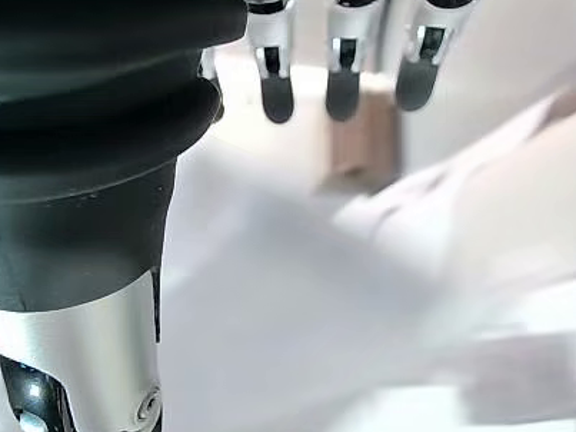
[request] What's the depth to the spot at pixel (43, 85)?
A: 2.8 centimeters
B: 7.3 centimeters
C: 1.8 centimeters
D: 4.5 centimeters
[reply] D: 4.5 centimeters
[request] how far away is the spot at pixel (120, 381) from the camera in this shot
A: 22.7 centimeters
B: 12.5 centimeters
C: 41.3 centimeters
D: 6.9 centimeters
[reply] D: 6.9 centimeters
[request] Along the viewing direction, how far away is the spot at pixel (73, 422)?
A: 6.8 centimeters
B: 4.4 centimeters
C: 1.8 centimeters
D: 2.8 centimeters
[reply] A: 6.8 centimeters
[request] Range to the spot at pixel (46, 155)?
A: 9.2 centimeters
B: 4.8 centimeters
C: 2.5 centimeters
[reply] B: 4.8 centimeters
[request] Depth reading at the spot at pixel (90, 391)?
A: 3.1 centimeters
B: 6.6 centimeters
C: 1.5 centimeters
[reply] B: 6.6 centimeters
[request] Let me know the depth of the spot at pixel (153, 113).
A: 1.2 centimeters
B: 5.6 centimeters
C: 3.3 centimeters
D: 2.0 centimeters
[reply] B: 5.6 centimeters
